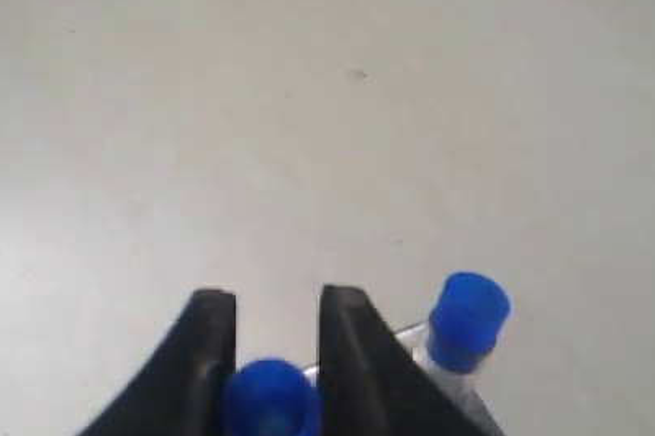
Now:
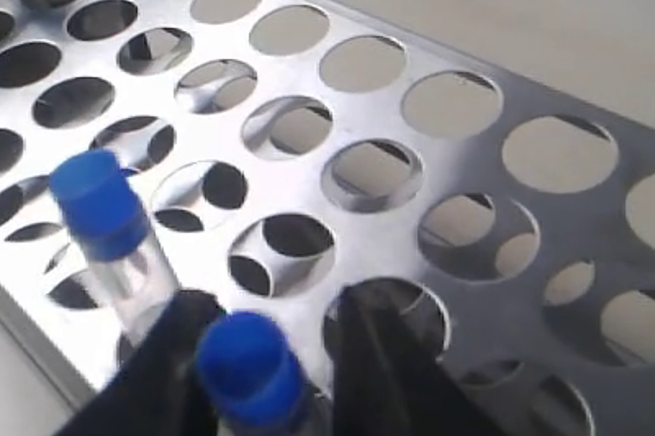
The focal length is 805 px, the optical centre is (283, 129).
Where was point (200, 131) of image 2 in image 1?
out of view
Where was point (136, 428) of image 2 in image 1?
on the gripper
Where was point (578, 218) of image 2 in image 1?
out of view
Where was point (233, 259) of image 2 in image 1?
out of view
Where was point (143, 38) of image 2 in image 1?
out of view
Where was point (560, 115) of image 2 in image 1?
out of view
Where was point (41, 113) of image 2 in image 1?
out of view
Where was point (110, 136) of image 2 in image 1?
out of view
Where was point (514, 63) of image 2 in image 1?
out of view
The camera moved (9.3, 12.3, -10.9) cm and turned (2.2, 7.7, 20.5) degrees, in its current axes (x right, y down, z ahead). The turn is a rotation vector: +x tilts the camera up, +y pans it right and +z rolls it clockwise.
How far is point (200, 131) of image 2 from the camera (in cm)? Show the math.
Same point in image 1: out of view, so can't triangulate
Depth by eye ≈ 18.6 cm
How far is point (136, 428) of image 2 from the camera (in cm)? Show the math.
Same point in image 1: it moves with the camera, so can't triangulate
Depth by eye ≈ 7.9 cm
